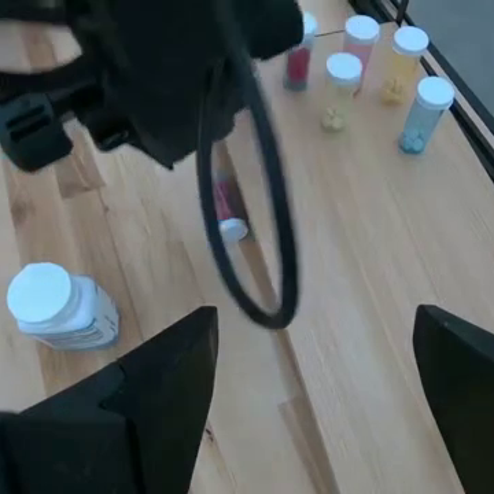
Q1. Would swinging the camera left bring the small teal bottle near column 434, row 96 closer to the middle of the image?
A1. no

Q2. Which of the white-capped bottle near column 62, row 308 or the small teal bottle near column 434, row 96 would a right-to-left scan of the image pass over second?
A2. the white-capped bottle

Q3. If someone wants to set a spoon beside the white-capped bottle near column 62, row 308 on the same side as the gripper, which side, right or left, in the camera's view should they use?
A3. right

